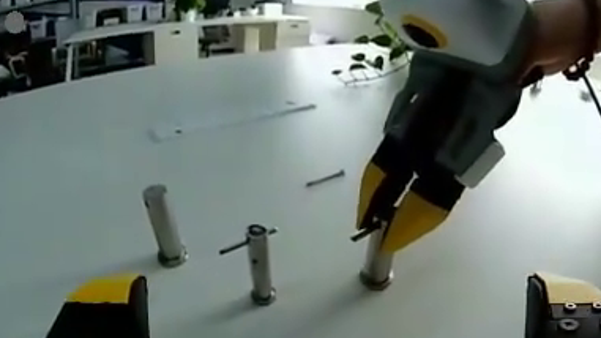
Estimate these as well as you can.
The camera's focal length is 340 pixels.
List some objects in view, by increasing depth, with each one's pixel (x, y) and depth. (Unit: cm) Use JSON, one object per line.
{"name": "silver metal cylinder", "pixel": [262, 292], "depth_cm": 20.5}
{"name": "silver metal cylinder", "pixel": [376, 272], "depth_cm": 22.3}
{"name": "silver metal cylinder", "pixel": [171, 251], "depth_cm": 22.7}
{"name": "white desk", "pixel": [163, 43], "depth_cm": 252.5}

